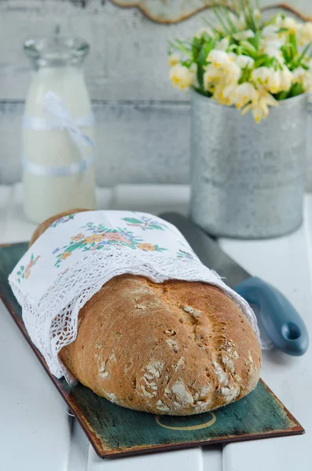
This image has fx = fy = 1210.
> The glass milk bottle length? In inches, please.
I'd guess 7.0 inches.
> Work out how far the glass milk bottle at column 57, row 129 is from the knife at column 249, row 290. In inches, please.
Around 11.3 inches.
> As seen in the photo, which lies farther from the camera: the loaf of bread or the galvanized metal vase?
The galvanized metal vase is the more distant one.
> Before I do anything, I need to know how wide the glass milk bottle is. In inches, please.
Looks like 2.7 inches.
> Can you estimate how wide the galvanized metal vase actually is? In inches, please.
Something like 4.5 inches.
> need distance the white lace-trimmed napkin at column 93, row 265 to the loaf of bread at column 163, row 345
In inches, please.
It's about 4.0 inches.
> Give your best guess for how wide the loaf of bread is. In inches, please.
I'd put it at 5.5 inches.
